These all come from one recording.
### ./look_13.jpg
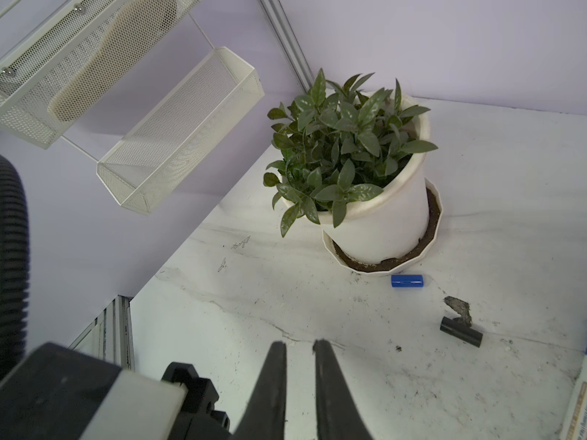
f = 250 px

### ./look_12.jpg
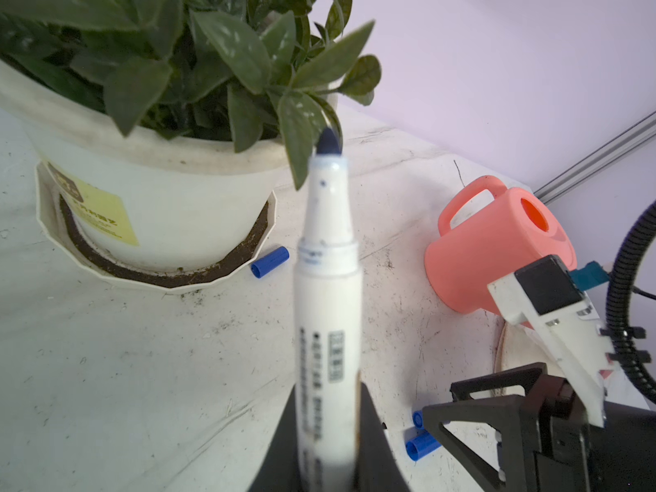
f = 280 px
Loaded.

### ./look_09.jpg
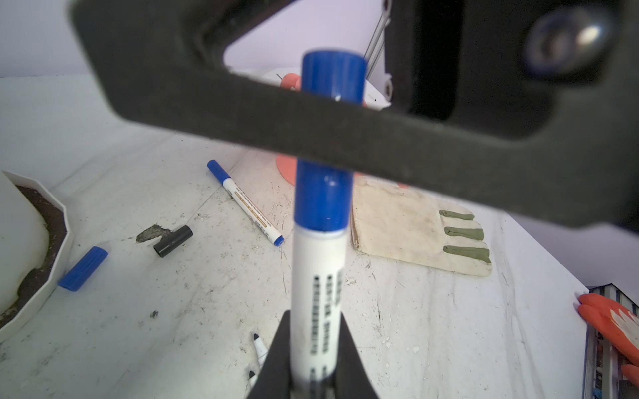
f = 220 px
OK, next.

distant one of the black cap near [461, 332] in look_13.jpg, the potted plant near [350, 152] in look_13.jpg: The black cap
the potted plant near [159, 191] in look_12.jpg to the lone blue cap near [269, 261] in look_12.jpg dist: 0.123 m
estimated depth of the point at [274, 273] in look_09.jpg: 0.251 m
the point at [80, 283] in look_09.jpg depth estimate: 0.188 m
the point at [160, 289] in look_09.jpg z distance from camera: 0.209 m
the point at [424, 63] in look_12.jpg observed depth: 0.399 m
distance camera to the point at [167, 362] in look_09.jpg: 0.183 m
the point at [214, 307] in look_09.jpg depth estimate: 0.215 m
